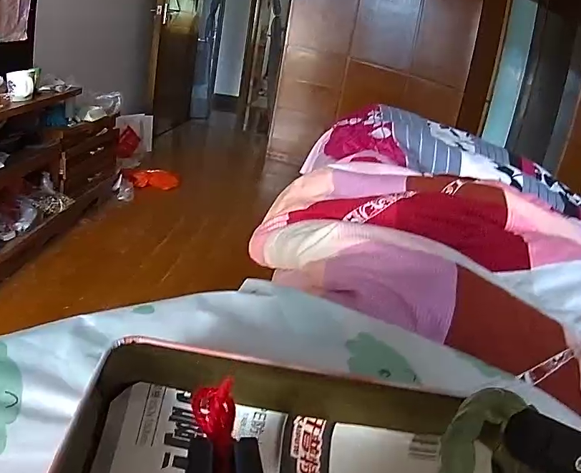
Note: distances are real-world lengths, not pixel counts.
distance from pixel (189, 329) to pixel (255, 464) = 0.145 m
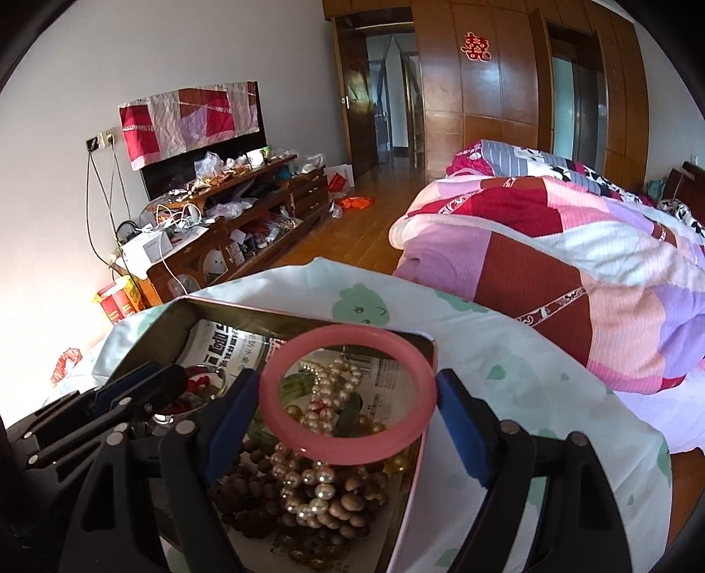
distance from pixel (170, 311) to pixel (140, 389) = 0.098 m
